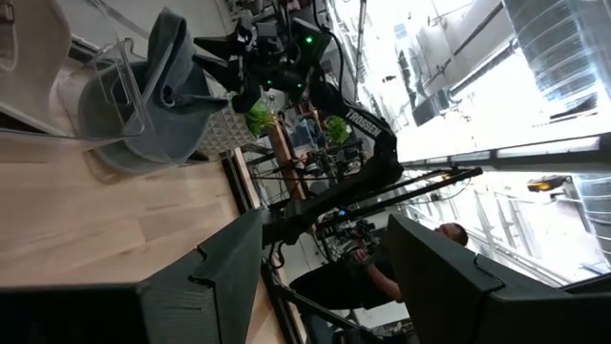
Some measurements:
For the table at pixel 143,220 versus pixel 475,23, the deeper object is pixel 475,23.
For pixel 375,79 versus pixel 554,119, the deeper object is pixel 375,79.
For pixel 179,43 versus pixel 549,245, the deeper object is pixel 549,245.
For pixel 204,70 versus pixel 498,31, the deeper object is pixel 498,31.
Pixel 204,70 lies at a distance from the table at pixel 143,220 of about 0.27 metres.
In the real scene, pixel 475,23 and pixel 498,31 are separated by 0.44 metres, point to point.
